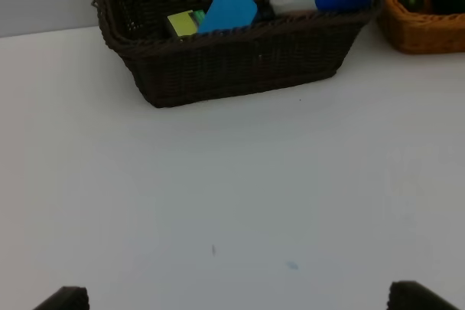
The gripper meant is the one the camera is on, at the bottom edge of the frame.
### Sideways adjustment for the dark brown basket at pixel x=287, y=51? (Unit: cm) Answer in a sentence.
The lateral move that lines the hand up with the dark brown basket at pixel x=287, y=51 is 6.5 cm right.

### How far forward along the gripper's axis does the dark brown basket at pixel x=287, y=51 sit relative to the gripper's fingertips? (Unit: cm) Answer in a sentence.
Along where the gripper points, the separation between its tips and the dark brown basket at pixel x=287, y=51 is 40.7 cm.

